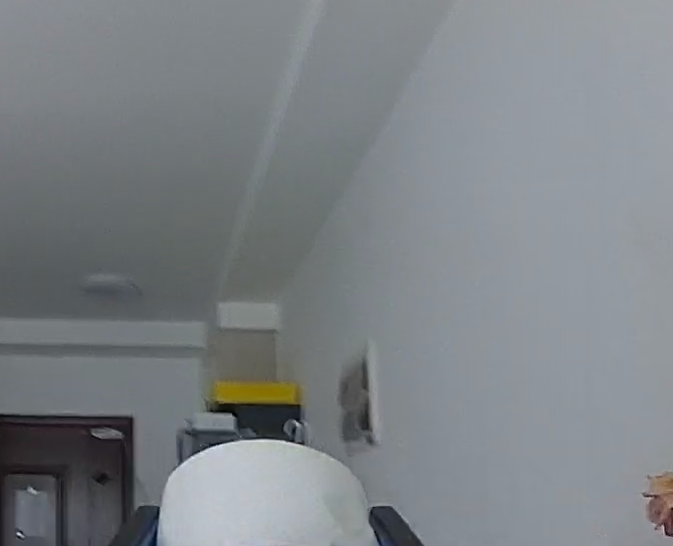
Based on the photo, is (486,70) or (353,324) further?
(353,324)

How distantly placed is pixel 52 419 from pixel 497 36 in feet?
13.162

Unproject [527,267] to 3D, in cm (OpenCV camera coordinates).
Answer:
(39.4, -1.5, 151.3)

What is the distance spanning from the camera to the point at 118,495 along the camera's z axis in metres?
4.582

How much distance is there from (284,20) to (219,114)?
0.552m

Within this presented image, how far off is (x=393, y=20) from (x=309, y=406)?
1.866m

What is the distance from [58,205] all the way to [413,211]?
1.708m

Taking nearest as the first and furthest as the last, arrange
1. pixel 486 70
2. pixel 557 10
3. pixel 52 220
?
pixel 557 10 < pixel 486 70 < pixel 52 220

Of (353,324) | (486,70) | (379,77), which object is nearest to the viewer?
(486,70)

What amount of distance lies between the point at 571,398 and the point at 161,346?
12.110ft

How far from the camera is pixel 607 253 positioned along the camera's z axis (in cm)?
123.4

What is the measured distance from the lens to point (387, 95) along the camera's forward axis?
2.311 meters

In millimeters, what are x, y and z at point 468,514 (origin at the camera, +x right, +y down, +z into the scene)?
(321, 567, 1702)

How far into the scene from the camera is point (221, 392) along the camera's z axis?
343.5 cm

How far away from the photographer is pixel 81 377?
476.4 cm

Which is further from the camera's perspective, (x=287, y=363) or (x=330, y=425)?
(x=287, y=363)

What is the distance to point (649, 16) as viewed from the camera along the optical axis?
1100mm

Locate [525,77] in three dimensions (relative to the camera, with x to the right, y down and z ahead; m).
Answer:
(0.403, -0.417, 1.525)

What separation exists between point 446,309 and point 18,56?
4.914ft

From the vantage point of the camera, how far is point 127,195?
3.061 m

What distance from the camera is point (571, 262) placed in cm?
134.9

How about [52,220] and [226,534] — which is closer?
[226,534]

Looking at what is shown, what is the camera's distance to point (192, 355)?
4.830 m
